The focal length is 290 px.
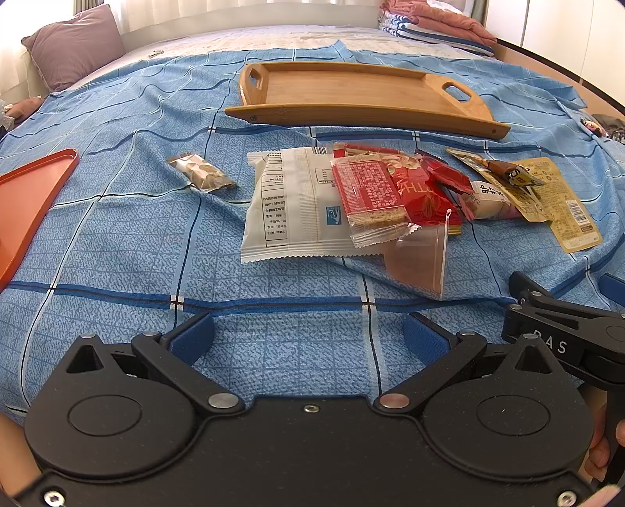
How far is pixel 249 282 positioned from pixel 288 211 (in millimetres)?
47

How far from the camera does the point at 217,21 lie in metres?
1.20

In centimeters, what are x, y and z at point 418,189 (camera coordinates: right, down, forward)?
(6.9, -3.6, 17.8)

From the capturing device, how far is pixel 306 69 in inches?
18.13

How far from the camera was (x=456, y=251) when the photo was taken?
180 mm

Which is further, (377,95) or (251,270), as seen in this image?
(377,95)

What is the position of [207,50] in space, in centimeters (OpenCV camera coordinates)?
(-33.9, -63.7, 75.4)

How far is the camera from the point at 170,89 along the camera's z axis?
42.4 centimetres

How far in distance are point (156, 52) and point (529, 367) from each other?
1.33m

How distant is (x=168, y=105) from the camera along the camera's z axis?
0.32 metres

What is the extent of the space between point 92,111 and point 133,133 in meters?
0.31

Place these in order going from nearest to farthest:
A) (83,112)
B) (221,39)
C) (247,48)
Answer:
(83,112) < (247,48) < (221,39)

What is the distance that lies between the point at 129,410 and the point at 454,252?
0.19 meters

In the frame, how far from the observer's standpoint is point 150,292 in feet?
0.50

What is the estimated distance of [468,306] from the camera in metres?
0.15

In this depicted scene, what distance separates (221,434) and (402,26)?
1545 mm

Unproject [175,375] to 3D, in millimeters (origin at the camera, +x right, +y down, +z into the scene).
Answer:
(-36, 35, 66)

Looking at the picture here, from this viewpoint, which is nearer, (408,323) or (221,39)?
(408,323)

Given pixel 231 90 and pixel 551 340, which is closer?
pixel 551 340

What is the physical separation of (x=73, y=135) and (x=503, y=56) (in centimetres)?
176.8

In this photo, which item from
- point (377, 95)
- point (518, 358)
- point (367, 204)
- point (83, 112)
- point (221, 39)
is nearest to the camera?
point (518, 358)

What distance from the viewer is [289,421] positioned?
5.4cm

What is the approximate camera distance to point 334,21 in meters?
1.29
